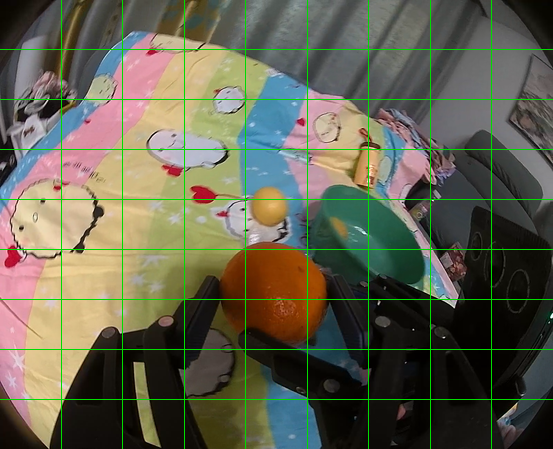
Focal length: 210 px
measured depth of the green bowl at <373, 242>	39.0 centimetres.
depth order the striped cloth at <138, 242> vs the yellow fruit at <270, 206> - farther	The yellow fruit.
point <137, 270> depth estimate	17.9 centimetres.
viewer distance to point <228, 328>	18.6 centimetres.
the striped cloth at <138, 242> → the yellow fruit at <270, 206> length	17.8 centimetres.
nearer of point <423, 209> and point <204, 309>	Point <204, 309>.
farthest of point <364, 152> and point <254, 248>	Point <364, 152>.
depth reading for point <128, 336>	6.3 centimetres.
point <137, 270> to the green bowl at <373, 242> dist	39.6 centimetres.
